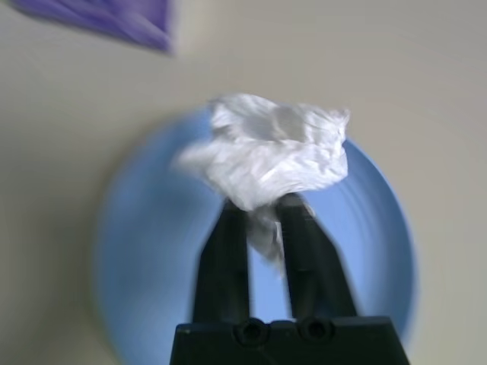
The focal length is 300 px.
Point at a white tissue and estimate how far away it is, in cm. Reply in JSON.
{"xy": [271, 150], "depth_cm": 10.6}
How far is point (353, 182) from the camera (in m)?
0.229
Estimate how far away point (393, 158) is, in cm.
27.2
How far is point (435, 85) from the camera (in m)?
0.314
